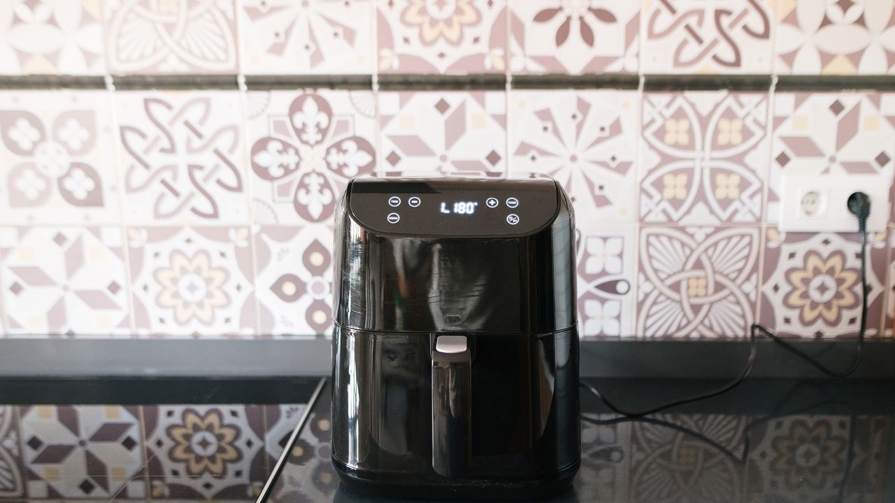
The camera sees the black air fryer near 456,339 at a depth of 716 millimetres.
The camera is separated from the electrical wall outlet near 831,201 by 1021 millimetres.
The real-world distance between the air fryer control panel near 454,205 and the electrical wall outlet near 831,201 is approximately 604 millimetres.
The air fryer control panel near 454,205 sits 732 millimetres from the camera.
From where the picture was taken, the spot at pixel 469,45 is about 1015 millimetres away.
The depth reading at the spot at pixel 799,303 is 1053 millimetres.
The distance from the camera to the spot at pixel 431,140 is 1032 millimetres.
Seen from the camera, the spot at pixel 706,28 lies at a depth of 1005 millimetres.
